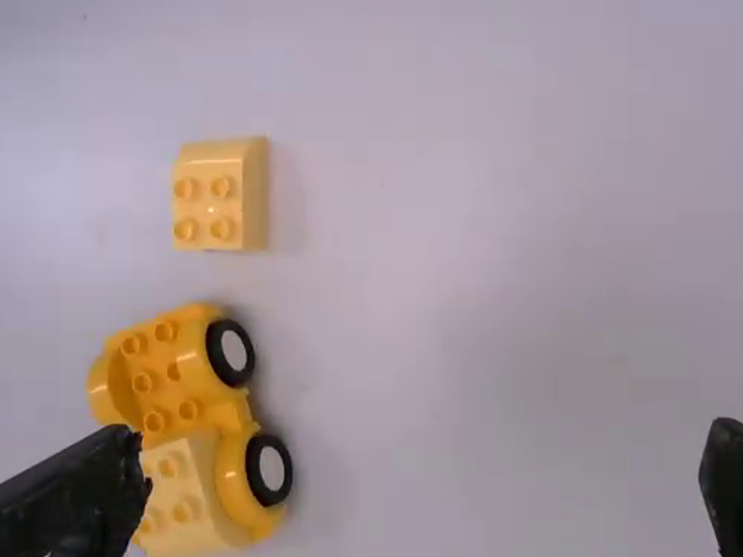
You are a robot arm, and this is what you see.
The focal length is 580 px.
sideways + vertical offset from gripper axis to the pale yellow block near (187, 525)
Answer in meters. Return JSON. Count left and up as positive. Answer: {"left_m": 0.084, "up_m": -0.110}
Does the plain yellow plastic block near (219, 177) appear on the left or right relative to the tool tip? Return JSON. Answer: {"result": "left"}
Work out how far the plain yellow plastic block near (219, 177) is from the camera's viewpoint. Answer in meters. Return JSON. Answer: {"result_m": 0.228}
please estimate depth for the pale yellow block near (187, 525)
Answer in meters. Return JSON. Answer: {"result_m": 0.208}
